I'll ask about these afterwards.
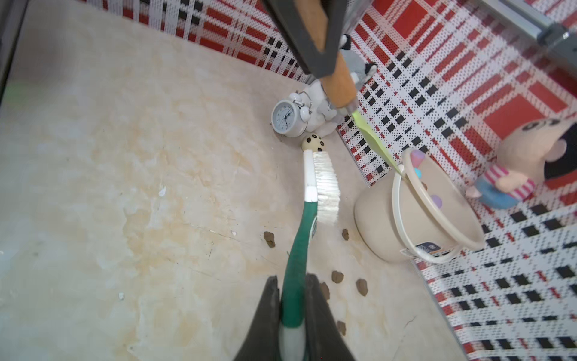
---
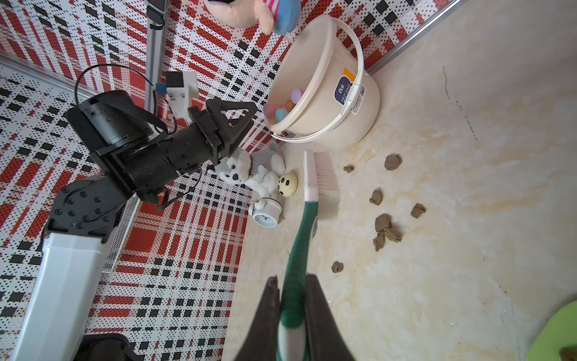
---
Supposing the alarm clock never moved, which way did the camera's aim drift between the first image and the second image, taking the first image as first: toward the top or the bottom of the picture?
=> The top
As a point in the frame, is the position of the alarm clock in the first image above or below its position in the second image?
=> Above
